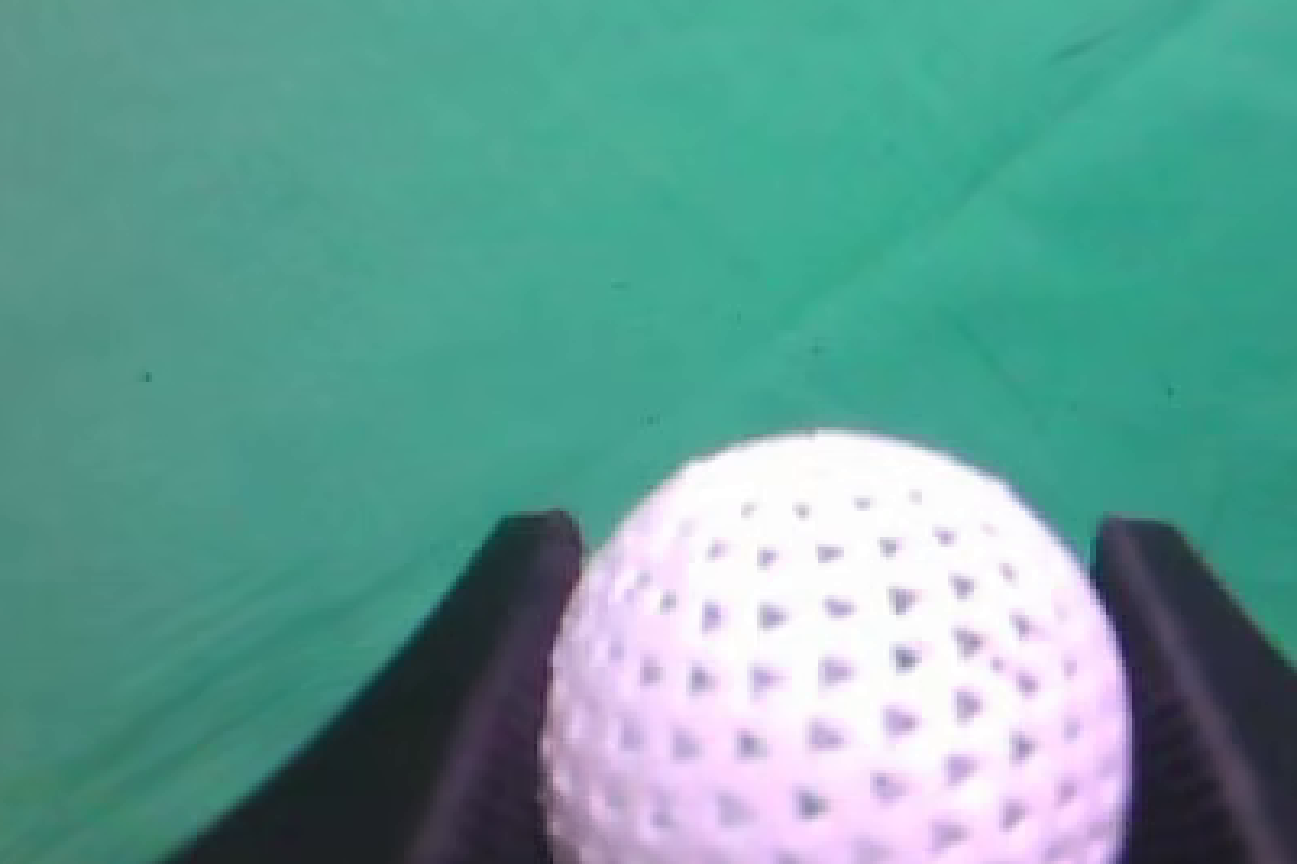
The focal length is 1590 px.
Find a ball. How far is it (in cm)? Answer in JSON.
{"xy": [836, 713], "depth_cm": 9.2}
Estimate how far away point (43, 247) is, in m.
0.317
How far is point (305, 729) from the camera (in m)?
0.314
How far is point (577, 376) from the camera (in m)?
0.317
